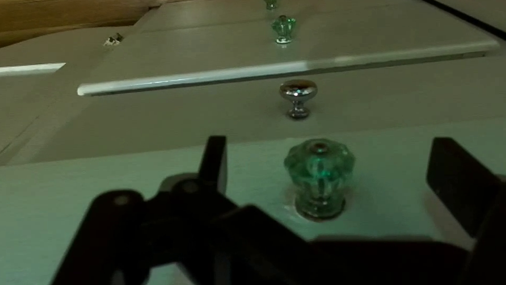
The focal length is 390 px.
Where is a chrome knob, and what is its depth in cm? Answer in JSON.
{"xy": [299, 96], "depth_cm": 30.3}
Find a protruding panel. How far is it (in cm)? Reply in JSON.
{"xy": [208, 48], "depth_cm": 49.2}
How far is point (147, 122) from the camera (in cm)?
34.0
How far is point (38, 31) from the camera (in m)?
0.898
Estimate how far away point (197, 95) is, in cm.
38.5
